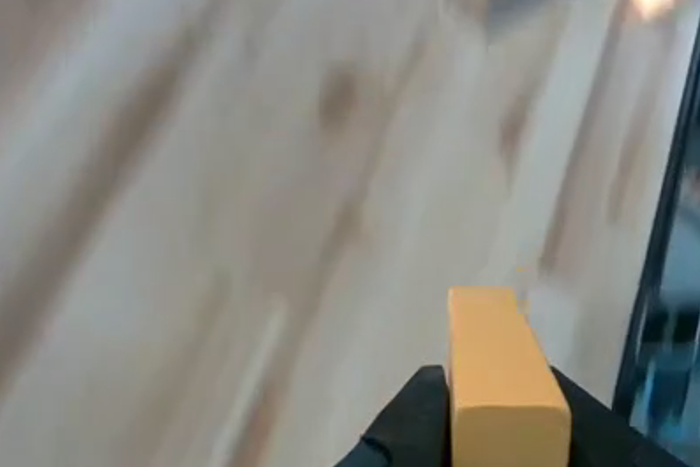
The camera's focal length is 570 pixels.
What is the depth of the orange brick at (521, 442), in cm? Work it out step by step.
True size ≈ 1.6 cm
Opposite edges: (450, 444), (570, 441)
Size in the image = √((570 − 450)² + (444 − 441)²) = 120 px
Depth = focal length × true size / size in the image = 570 × 1.6 / 120 = 7.6 cm
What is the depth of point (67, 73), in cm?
23.1
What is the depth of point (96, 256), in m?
0.23
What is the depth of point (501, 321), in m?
0.11
